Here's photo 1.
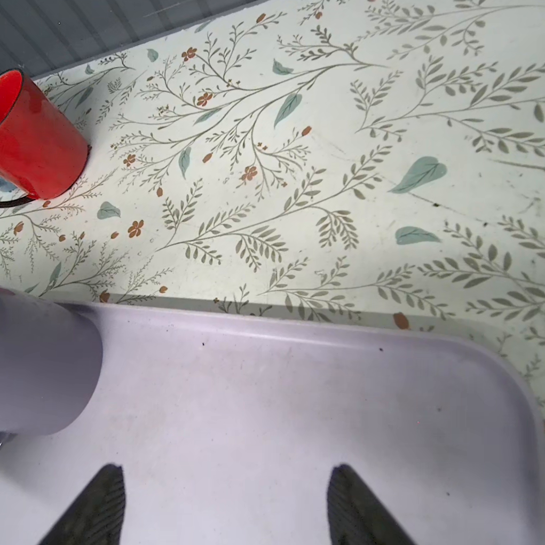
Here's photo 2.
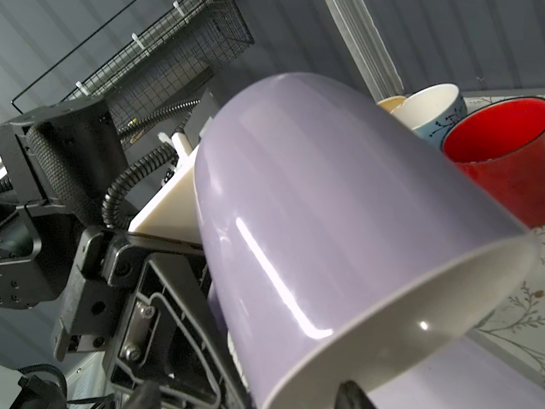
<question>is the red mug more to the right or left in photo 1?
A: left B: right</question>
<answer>A: left</answer>
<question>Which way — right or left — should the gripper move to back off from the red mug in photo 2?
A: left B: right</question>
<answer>A: left</answer>
